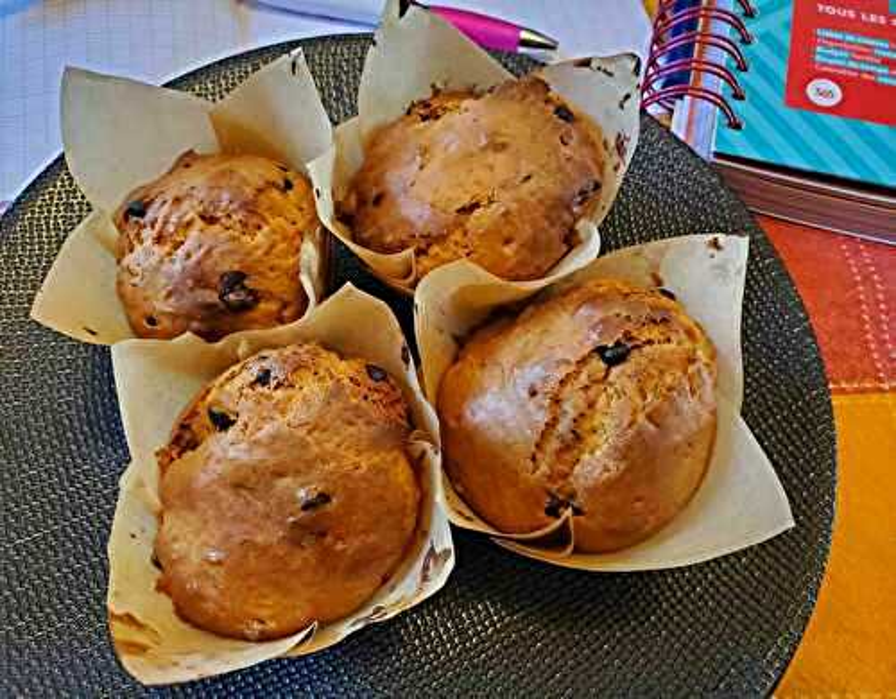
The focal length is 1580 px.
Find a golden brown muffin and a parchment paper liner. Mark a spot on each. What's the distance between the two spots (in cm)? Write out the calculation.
Golden brown muffin: at (285, 495), depth ≈ 37.1 cm
Parchment paper liner: at (137, 508), depth ≈ 38.7 cm
Gap across the image ≈ 3.9 cm
Depth gap = 38.7 − 37.1 = 1.6 cm
Total distance = √(gap across the image² + depth gap²) = √(3.9² + 1.6²) = 4.2 cm
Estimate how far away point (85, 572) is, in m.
0.403
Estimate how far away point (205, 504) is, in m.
0.375
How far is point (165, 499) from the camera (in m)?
0.384
